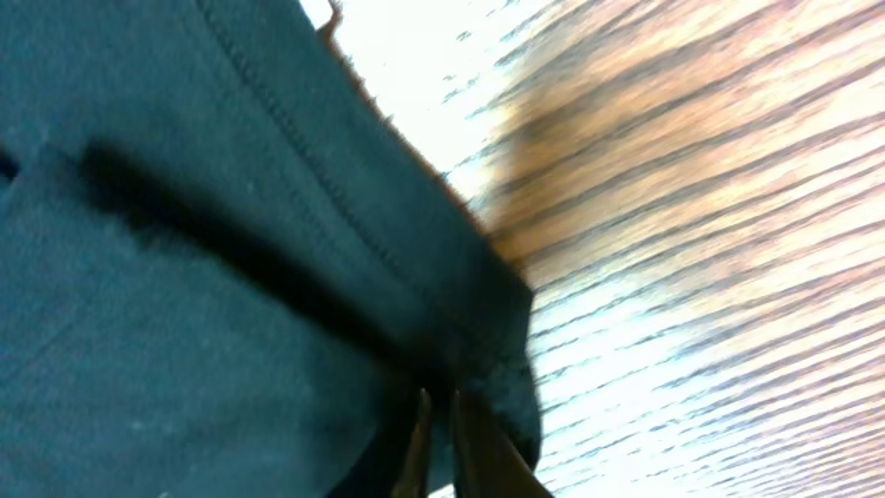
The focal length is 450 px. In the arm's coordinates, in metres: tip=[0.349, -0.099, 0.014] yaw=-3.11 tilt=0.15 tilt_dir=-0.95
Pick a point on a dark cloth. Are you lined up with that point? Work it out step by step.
Dark cloth: pixel (253, 277)
Where the gripper would land: (444, 362)
Error right in the picture ≈ -0.048 m
Error up in the picture ≈ 0.020 m
Picture right, in the arm's axes = (cos(yaw), sin(yaw)) = (cos(-3.11), sin(-3.11)) = (-1.000, -0.032)
Picture up, in the arm's axes = (-sin(yaw), cos(yaw)) = (0.032, -1.000)
Move = error right * picture right + error up * picture up = -0.048 * (-1.000, -0.032) + 0.020 * (0.032, -1.000) = (0.049, -0.018) m
New position = tip + move = (0.349, -0.099) + (0.049, -0.018) = (0.398, -0.117) m
Length of the move = sqrt(0.049^2 + (-0.018)^2) = 0.052 m
Lined up (within 0.02 m)? 0.052 >= 0.02, so no
